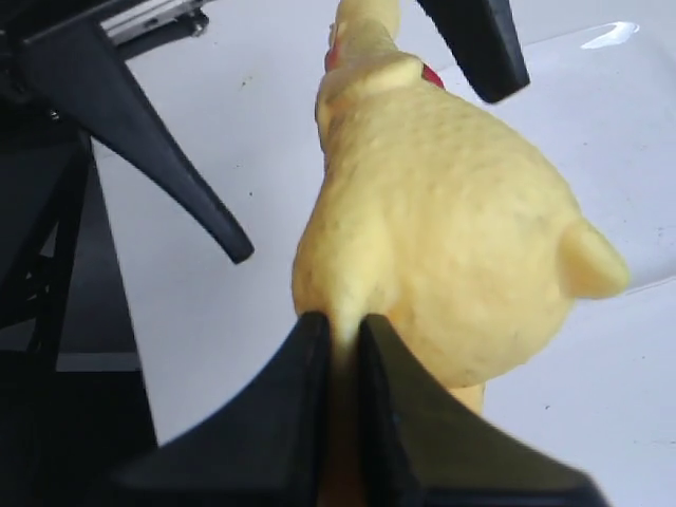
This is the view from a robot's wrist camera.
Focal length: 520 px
Tell me by how much the spot at column 524, row 109 is farther from the camera than the chicken seen at column 454, row 233. Answer in mm. Digits only.
325
Tell me by how much the spot at column 245, row 362 is farther from the camera than the spot at column 477, row 449. Answer in mm. Digits only.
310
Tell me by how much the spot at column 642, row 134 is farther from the camera than the spot at column 271, row 349. Answer in mm. Digits only.
64
